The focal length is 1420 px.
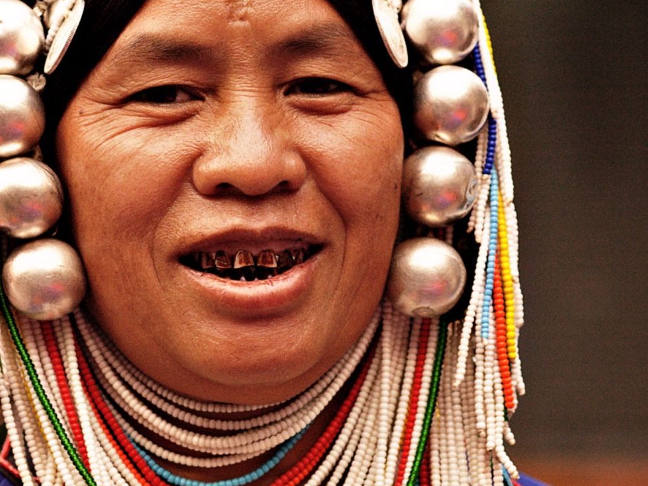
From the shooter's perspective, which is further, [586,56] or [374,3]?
[586,56]

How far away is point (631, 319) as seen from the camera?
7639 mm

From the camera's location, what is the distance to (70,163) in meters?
1.90

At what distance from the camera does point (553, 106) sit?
7605mm

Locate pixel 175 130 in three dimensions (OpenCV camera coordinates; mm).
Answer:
(-195, -148, 1861)

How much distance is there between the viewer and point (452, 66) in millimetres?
2032

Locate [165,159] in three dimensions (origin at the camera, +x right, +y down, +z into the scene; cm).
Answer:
(-21, -11, 184)

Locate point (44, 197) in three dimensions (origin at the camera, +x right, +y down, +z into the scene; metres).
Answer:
(-0.37, -0.06, 1.86)

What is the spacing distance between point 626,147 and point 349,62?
5.86m

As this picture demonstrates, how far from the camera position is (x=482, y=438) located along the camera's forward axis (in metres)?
2.08

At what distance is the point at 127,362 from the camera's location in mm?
2001

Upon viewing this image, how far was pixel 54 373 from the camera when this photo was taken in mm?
1973

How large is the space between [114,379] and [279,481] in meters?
0.28

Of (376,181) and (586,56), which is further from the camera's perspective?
(586,56)

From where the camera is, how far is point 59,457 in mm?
1940

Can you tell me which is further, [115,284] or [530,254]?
[530,254]

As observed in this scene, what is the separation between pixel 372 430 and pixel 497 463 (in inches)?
7.3

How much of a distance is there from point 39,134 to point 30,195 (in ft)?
0.30

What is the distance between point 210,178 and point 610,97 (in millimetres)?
6031

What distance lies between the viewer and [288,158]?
6.05 feet

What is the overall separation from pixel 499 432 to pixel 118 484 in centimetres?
54
